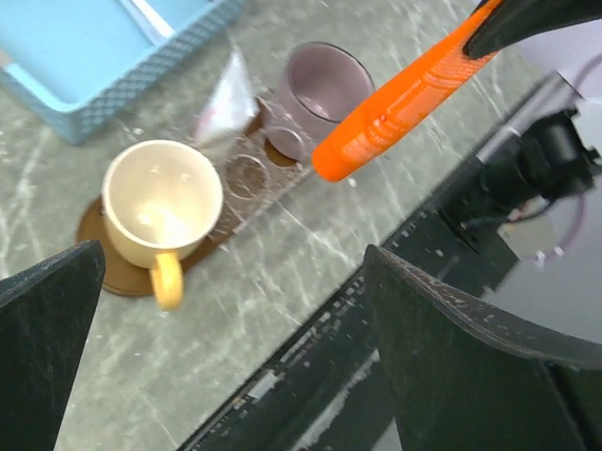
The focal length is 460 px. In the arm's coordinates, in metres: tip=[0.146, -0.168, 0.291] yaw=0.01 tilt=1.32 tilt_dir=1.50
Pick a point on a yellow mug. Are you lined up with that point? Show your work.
Yellow mug: at (163, 192)
Going straight down, the gripper lands at: (141, 346)
Offset right in the image ≈ -0.001 m
Offset up in the image ≈ 0.117 m
Image right, in the arm's axes = (cos(yaw), sin(yaw)) = (cos(0.01), sin(0.01)) = (1.000, 0.010)
Image up, in the arm's axes = (-sin(yaw), cos(yaw)) = (-0.010, 1.000)
Move = offset right · image right + offset up · image up = -0.001 · (1.000, 0.010) + 0.117 · (-0.010, 1.000) = (-0.002, 0.117) m
New position = tip + move = (0.146, -0.168) + (-0.002, 0.117) = (0.144, -0.051) m
Length of the move = √((-0.002)² + 0.117²) = 0.117 m
Lined up (within 0.02 m)? 0.117 ≥ 0.02, so no
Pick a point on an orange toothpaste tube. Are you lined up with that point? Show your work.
Orange toothpaste tube: at (405, 100)
Going straight down, the gripper lands at: (141, 346)
Offset right in the image ≈ 0.099 m
Offset up in the image ≈ 0.102 m
Image right, in the arm's axes = (cos(yaw), sin(yaw)) = (cos(0.01), sin(0.01)) = (1.000, 0.010)
Image up, in the arm's axes = (-sin(yaw), cos(yaw)) = (-0.010, 1.000)
Move = offset right · image right + offset up · image up = 0.099 · (1.000, 0.010) + 0.102 · (-0.010, 1.000) = (0.098, 0.103) m
New position = tip + move = (0.146, -0.168) + (0.098, 0.103) = (0.244, -0.065) m
Length of the move = √(0.098² + 0.103²) = 0.142 m
Lined up (within 0.02 m)? 0.142 ≥ 0.02, so no
